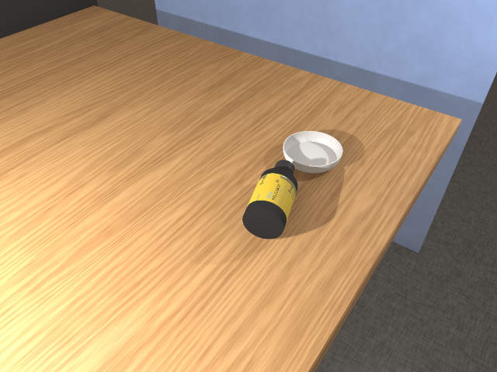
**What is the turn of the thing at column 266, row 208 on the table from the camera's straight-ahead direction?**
17 degrees

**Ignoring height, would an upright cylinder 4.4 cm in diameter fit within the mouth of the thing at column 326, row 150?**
yes

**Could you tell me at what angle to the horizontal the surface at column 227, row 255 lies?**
0 degrees

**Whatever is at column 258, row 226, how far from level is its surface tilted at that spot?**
90 degrees

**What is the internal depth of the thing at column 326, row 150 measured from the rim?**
1.7 cm

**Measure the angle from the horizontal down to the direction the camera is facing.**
42 degrees

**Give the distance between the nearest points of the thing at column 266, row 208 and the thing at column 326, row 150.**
2.3 cm

